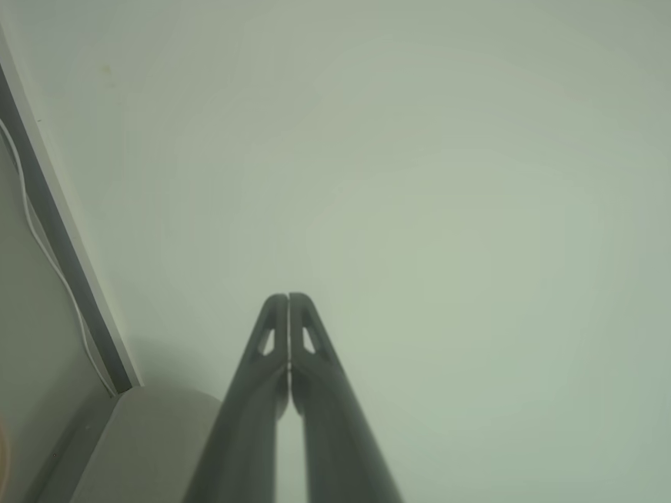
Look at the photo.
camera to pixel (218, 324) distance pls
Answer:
31.2 in
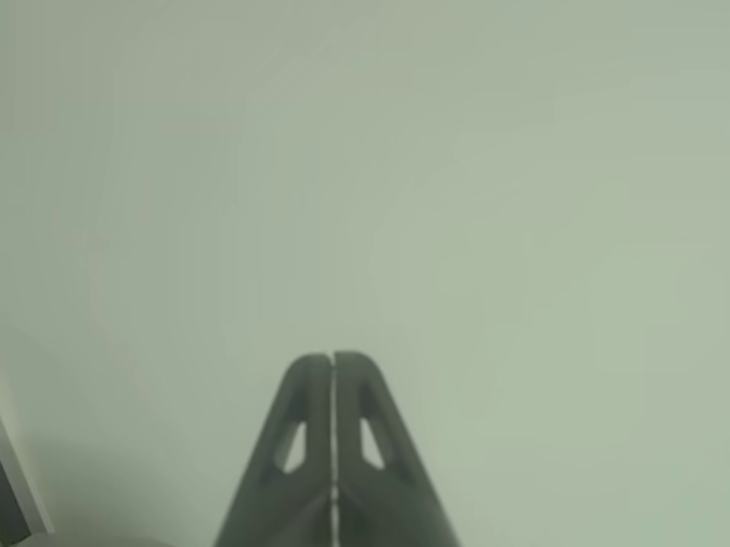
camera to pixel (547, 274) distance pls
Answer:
27.9 in
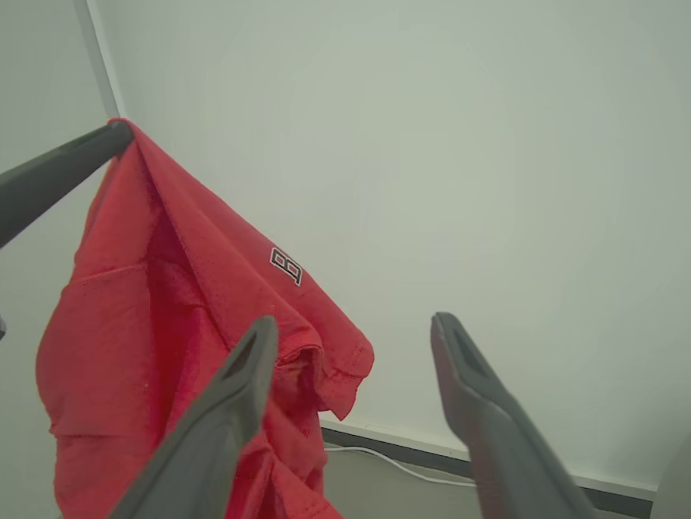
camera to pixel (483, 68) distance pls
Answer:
20.1 in
